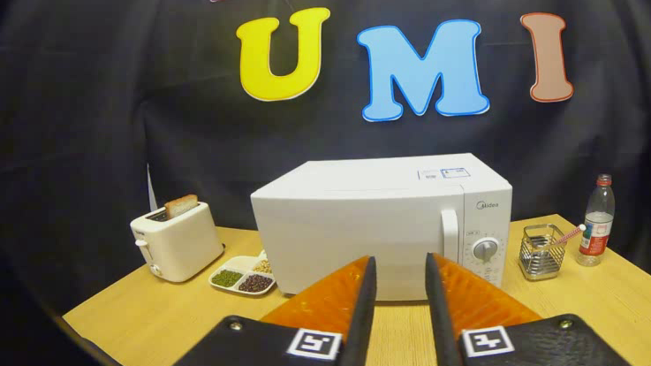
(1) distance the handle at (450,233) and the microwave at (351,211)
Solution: 14.5 cm
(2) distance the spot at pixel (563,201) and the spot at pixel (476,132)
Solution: 36.8 cm
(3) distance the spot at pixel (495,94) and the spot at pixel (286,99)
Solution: 59.6 cm
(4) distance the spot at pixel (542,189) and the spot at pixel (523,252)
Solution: 30.7 cm
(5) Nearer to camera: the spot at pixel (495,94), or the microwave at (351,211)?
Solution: the microwave at (351,211)
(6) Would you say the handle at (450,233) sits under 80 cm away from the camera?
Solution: yes
